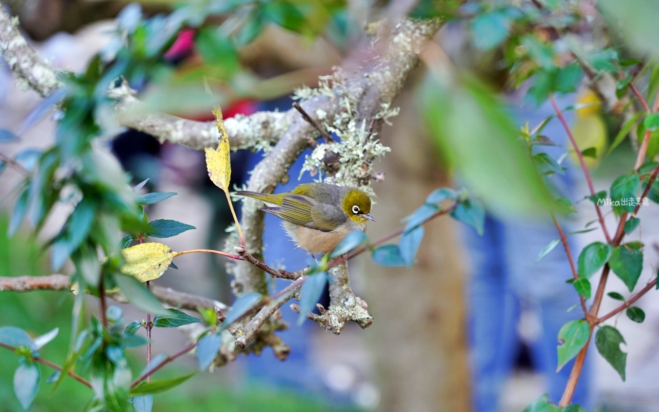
Q1. I'd like the real length of the silvereye bird at <317, 213>, please. Answer in inches. Tell me briefly.
A1. The longest visible dimension of the silvereye bird at <317, 213> is 5 in.

Q2. Checking: how far is the silvereye bird at <317, 213> from my camera right now? Answer in inches. Tell me briefly.
A2. The distance between the lens and the silvereye bird at <317, 213> is 26 in.

